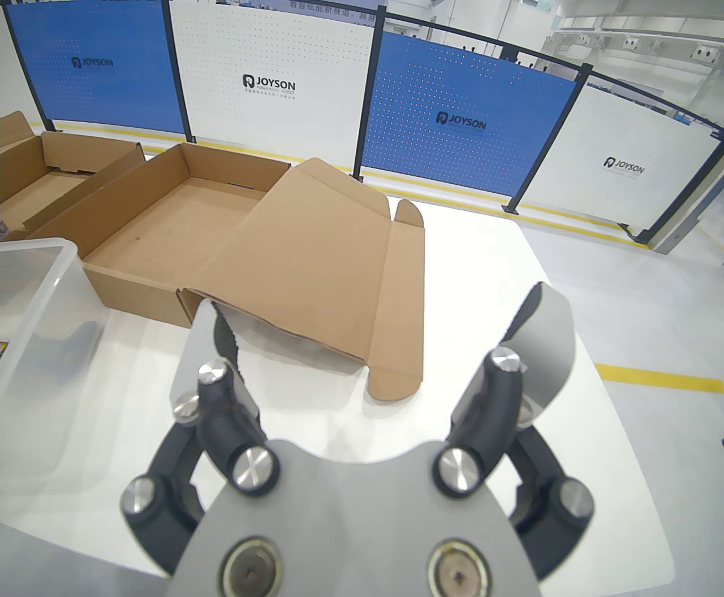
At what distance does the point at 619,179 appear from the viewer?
2151 millimetres

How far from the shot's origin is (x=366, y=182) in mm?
2360

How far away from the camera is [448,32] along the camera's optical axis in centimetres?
176.9

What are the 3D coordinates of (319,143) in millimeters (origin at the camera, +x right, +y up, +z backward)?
(-344, 1231, -2297)

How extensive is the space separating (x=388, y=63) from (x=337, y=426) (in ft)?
7.67

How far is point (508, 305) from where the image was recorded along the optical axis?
415mm

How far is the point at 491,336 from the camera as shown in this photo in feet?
1.21

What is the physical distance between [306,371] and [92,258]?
33.7cm

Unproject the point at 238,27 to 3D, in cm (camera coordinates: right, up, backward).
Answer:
(-84.7, 180.3, -175.9)

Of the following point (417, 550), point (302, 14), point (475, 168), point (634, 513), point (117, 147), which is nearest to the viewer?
point (417, 550)

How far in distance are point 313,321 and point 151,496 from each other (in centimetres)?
24.3

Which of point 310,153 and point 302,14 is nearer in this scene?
point 302,14

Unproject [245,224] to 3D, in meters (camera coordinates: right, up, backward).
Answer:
(-0.147, 0.080, -0.344)

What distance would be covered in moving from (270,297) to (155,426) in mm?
157

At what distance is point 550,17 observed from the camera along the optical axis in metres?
2.11

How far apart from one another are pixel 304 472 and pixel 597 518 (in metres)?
0.35

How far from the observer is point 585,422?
0.981 ft

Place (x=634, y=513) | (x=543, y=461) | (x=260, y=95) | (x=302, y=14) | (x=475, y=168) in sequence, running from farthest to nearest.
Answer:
(x=475, y=168), (x=260, y=95), (x=302, y=14), (x=634, y=513), (x=543, y=461)

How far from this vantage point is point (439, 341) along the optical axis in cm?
34.9

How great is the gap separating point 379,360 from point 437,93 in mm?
2281

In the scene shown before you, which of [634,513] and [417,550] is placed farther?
[634,513]

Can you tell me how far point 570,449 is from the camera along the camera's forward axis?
276 millimetres

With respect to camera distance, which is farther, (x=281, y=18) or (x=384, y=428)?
(x=281, y=18)
